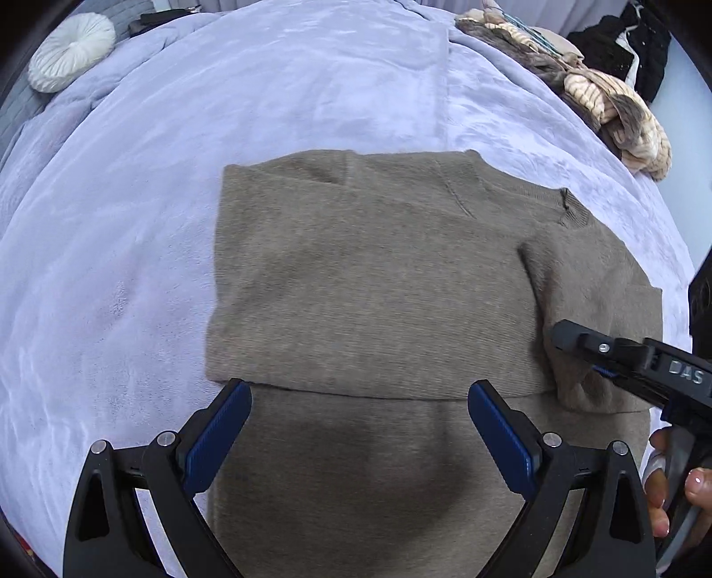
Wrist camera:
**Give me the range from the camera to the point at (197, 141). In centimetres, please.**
Estimated at 17.9 cm.

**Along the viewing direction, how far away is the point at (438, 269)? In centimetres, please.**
It's 17.0 cm away.

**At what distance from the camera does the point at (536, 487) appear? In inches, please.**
1.9 in.

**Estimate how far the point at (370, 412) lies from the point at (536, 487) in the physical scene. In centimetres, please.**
I'd say 9.8 cm.

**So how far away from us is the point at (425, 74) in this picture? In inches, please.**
Depth: 10.7 in.

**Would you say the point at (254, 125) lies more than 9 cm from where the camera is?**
yes

